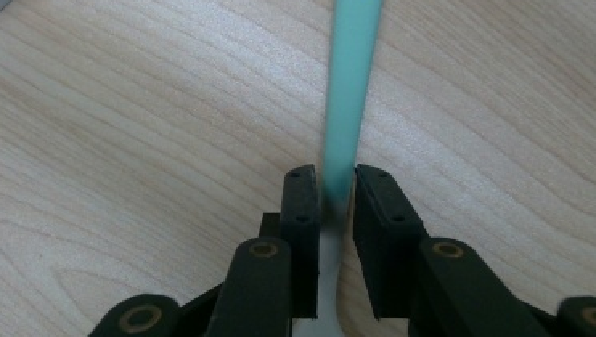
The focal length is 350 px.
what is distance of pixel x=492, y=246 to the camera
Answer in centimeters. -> 11.5
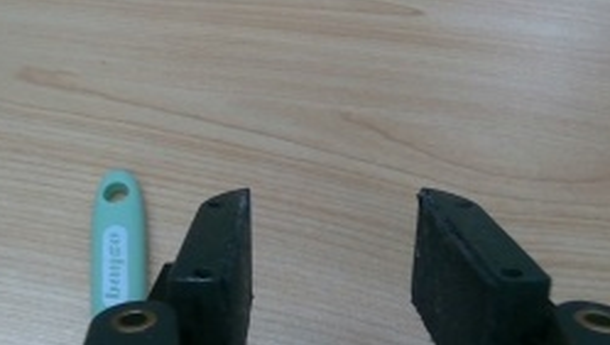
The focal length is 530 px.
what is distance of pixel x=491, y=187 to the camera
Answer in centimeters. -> 17.3
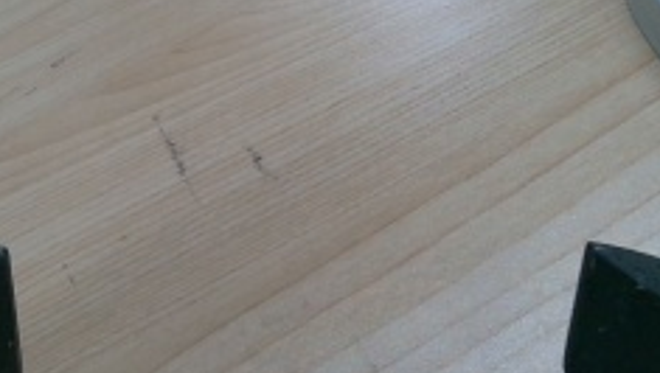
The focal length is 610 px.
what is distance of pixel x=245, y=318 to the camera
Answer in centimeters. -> 15.4
